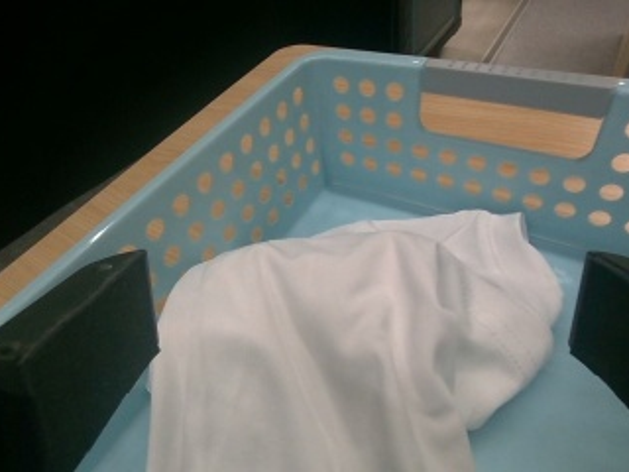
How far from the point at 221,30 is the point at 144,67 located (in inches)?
10.75

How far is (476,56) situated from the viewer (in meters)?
1.68

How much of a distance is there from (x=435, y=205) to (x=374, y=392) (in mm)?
134

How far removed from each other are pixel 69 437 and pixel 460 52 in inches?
76.69

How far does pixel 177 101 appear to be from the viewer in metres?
1.50

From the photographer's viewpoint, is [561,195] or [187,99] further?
[187,99]

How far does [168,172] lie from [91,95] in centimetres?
129.7

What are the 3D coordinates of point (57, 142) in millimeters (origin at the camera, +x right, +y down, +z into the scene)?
(-729, -266, 1227)

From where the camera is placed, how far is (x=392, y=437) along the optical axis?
0.13 metres

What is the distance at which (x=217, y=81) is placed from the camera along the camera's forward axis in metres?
1.51

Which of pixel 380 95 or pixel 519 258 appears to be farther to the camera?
pixel 380 95

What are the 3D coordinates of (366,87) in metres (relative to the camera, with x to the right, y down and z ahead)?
(0.027, -0.075, 0.216)

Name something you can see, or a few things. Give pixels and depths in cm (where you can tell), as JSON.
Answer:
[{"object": "crumpled white cloth", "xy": [352, 333], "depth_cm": 14.0}, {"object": "slotted handle", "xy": [515, 113]}]

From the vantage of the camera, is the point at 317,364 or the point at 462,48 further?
the point at 462,48

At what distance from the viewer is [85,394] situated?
6.5cm

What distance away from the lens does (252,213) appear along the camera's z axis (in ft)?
0.71

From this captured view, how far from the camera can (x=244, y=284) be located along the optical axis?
0.15m

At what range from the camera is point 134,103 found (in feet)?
4.53
